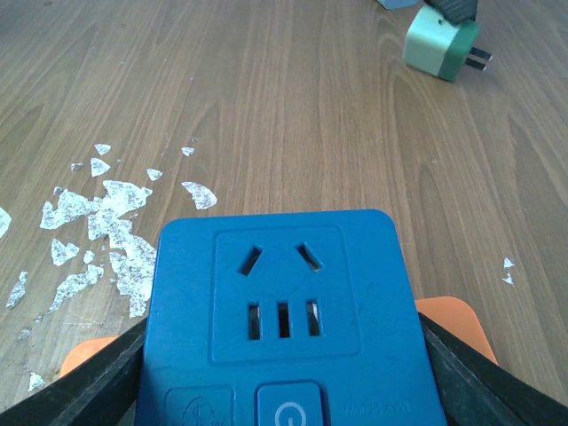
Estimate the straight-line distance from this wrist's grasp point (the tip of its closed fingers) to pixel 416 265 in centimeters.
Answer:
11.0

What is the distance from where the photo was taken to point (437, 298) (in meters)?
0.140

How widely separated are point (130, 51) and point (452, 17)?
0.862 feet

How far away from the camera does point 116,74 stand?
283 mm

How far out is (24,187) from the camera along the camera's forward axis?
214 millimetres

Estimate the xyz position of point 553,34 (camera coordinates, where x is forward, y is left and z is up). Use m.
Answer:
(0.316, -0.246, 0.166)

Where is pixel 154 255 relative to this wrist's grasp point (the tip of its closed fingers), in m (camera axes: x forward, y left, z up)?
(0.091, 0.071, 0.011)

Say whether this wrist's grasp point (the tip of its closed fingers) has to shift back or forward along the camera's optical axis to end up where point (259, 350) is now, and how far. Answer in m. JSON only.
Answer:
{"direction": "back", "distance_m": 0.026}

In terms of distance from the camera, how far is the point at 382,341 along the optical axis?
7.2 centimetres

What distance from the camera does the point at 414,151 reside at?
231 mm

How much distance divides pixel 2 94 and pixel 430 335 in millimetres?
340

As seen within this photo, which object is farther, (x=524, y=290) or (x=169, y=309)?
(x=524, y=290)

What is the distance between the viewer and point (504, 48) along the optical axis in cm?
30.4

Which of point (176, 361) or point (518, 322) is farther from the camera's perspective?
point (518, 322)

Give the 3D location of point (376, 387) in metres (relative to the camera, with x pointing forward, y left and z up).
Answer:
(0.067, -0.018, -0.033)

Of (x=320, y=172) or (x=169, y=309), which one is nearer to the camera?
(x=169, y=309)

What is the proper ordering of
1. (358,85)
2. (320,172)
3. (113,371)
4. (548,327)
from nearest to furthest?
1. (113,371)
2. (548,327)
3. (320,172)
4. (358,85)

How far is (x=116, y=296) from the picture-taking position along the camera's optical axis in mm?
173

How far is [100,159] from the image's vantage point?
228 millimetres

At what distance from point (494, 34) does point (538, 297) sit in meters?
0.263

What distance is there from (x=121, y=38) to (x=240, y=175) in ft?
0.683

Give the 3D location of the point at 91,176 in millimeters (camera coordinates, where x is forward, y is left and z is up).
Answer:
(219, 123, 24)

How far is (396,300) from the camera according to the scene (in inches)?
3.02

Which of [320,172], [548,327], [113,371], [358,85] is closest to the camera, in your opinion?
[113,371]

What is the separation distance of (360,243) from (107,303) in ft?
0.467

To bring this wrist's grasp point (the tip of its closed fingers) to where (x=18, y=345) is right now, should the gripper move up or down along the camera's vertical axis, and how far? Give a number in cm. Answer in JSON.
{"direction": "down", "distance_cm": 2.8}

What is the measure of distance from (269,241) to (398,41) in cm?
29.8
